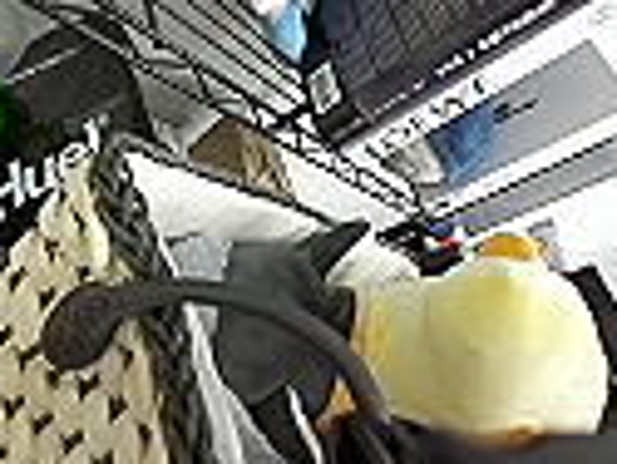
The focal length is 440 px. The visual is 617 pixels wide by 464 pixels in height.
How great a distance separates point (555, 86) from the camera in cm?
57.5

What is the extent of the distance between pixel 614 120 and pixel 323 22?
362 mm

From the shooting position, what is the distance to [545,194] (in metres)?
2.08

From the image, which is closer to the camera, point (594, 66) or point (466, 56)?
point (466, 56)

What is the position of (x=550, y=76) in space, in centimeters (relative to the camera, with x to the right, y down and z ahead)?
(30.7, -19.8, 58.3)

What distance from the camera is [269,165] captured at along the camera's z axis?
806 mm

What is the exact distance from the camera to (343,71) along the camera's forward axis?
18.61 inches

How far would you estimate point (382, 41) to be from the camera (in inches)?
17.59

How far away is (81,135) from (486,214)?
6.249 feet

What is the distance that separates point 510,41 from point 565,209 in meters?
2.49

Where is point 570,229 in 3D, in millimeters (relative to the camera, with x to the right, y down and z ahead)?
(1720, -14, 3001)

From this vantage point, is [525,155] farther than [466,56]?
Yes

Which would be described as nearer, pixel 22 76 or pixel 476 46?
pixel 476 46

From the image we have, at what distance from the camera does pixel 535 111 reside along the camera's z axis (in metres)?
0.59

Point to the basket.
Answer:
[56,362]

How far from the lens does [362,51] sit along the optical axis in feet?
1.51

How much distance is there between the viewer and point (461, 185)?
629 millimetres

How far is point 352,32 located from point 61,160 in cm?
37.4
